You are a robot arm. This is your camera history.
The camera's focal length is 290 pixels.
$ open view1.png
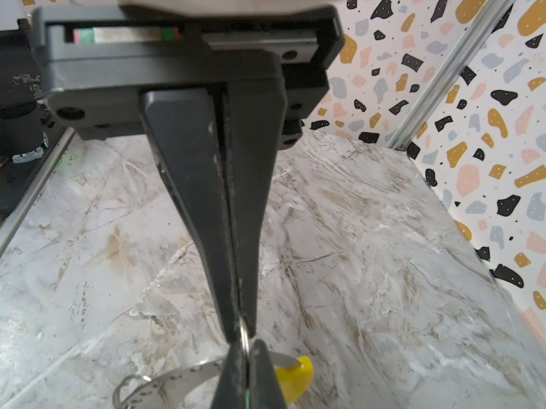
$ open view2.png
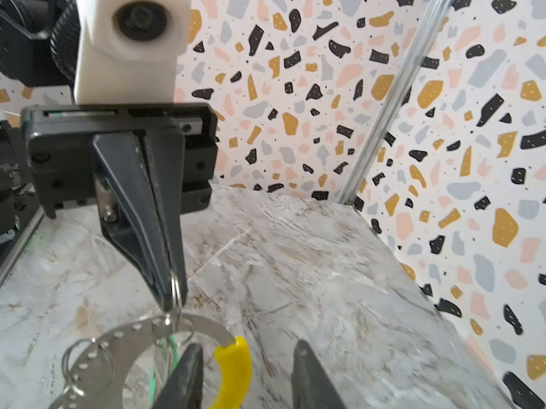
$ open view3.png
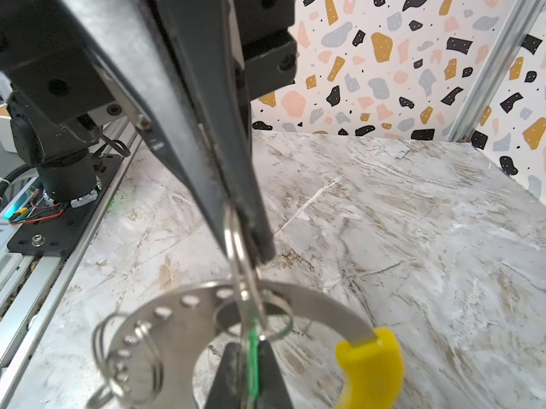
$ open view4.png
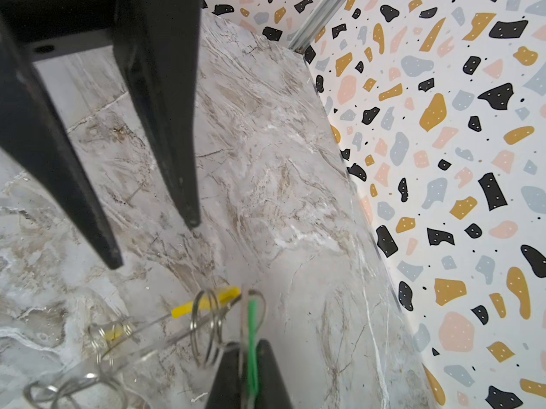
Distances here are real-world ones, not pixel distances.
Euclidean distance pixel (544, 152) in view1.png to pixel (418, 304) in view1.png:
13.6 inches
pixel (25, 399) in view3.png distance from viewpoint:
8.9 inches
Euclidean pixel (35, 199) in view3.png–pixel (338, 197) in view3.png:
17.5 inches
